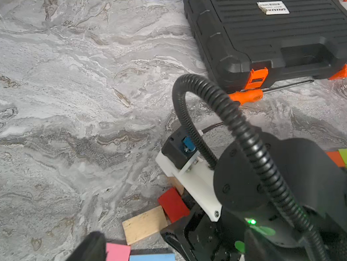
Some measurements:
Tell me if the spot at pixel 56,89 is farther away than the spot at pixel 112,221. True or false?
True.
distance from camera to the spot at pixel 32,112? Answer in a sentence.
The distance between the lens and the spot at pixel 32,112 is 396 mm.
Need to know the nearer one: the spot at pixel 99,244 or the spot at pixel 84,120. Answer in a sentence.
Of the two, the spot at pixel 99,244 and the spot at pixel 84,120, the one nearest the camera is the spot at pixel 99,244.
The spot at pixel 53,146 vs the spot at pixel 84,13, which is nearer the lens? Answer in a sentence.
The spot at pixel 53,146 and the spot at pixel 84,13 differ in depth, and the closer of them is the spot at pixel 53,146.
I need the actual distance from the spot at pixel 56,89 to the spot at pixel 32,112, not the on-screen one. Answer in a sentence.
The real-world distance between the spot at pixel 56,89 and the spot at pixel 32,112 is approximately 57 mm.
